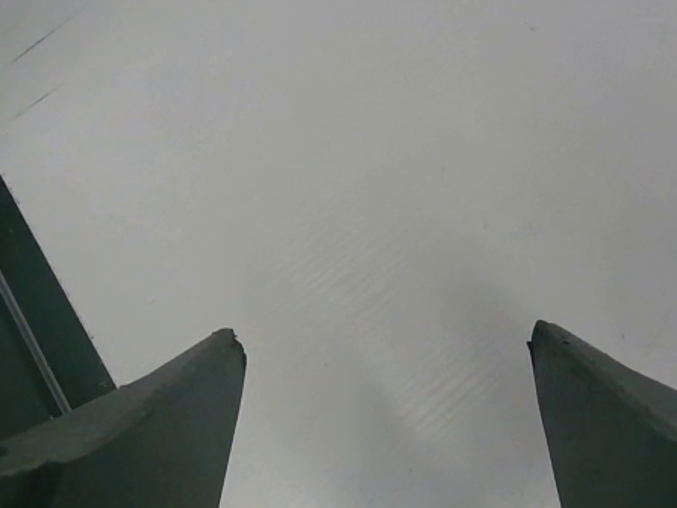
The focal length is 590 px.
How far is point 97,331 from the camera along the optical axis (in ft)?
1.12

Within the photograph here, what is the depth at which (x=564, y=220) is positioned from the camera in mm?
292

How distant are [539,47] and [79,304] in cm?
29.8

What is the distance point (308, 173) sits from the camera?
13.23 inches

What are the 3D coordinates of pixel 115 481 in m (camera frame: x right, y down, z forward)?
(-0.031, 0.032, 0.084)

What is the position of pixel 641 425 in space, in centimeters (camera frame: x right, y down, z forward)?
(4.3, 2.5, 8.0)

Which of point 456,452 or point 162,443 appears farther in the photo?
point 456,452

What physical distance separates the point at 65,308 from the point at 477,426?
9.50 inches

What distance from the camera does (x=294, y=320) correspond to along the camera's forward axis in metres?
0.31

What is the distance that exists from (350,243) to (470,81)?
113 mm

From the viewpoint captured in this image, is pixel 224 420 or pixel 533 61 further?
pixel 533 61

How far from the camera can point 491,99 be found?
321 mm

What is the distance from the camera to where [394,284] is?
30.5 centimetres

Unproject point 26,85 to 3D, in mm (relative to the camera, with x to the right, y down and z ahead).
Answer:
(-203, -110, 407)

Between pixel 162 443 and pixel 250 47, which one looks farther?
pixel 250 47

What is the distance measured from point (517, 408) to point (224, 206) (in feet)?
0.63

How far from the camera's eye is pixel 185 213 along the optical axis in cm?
34.8

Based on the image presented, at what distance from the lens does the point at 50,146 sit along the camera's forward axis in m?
0.39

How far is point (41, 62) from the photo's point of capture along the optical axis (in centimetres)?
40.9

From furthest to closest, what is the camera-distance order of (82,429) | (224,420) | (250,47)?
(250,47)
(224,420)
(82,429)

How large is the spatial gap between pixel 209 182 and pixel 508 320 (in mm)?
186

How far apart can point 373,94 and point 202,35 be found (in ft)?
0.40

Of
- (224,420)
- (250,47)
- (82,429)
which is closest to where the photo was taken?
(82,429)
